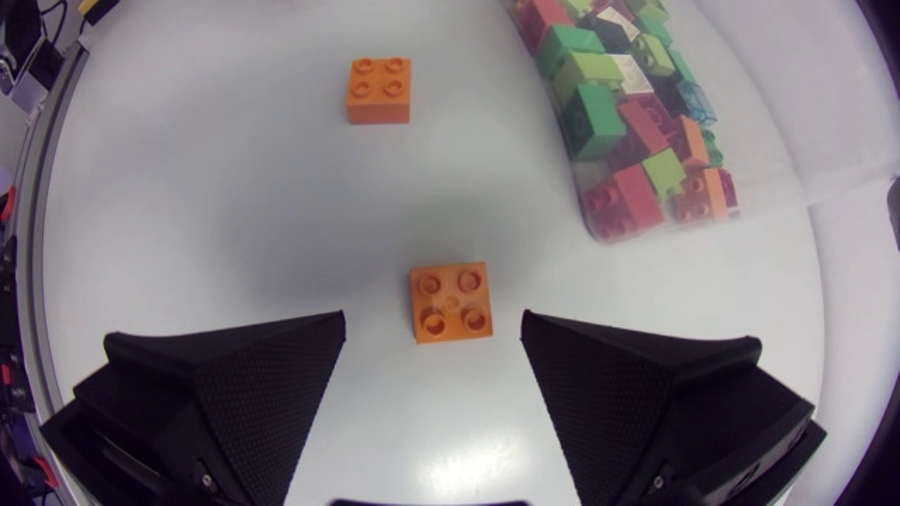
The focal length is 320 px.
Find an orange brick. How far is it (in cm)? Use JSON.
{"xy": [450, 301], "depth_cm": 12.6}
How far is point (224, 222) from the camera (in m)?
0.14
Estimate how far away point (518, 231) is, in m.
0.15
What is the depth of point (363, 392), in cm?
13.1
